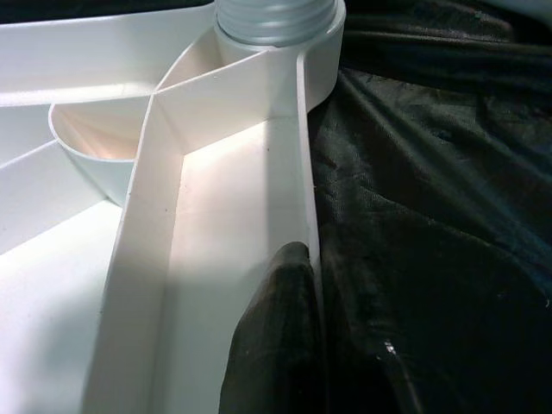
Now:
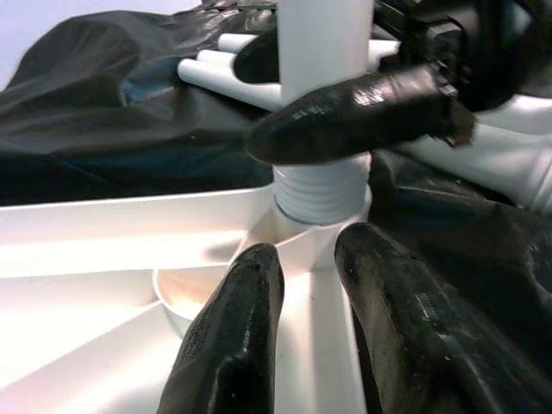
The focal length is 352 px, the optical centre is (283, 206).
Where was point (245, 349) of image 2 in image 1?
on the gripper
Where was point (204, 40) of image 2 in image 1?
out of view
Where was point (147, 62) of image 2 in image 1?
out of view
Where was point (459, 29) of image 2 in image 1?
out of view
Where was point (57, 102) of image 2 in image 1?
out of view
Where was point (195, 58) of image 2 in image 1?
out of view
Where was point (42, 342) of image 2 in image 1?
out of view
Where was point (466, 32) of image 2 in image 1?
out of view
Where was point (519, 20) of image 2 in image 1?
out of view
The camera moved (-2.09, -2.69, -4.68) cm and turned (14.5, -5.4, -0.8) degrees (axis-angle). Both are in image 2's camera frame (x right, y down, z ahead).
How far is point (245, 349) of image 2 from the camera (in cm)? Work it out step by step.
In image 1: it moves with the camera, so can't triangulate
Depth by eye ≈ 6.0 cm
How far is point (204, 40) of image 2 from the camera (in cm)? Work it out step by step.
In image 1: out of view, so can't triangulate
Depth by eye ≈ 46.2 cm
